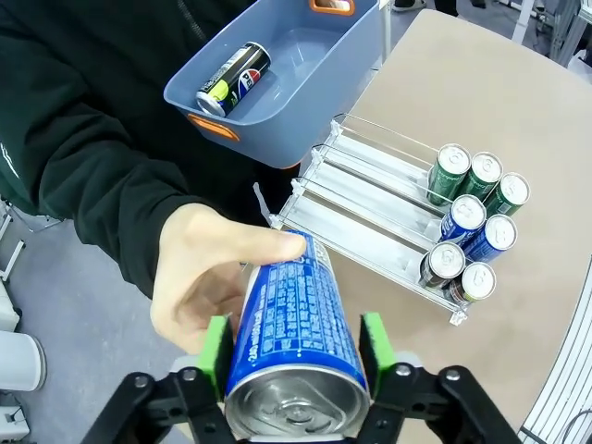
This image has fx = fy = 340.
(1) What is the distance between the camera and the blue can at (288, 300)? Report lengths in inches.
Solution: 5.6 inches
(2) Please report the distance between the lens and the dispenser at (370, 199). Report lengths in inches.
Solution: 23.5 inches
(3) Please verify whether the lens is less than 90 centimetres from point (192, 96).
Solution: yes
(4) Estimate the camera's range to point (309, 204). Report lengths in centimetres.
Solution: 61.7 centimetres
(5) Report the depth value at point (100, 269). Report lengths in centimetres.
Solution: 171.7 centimetres
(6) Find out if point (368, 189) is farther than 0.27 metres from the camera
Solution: yes
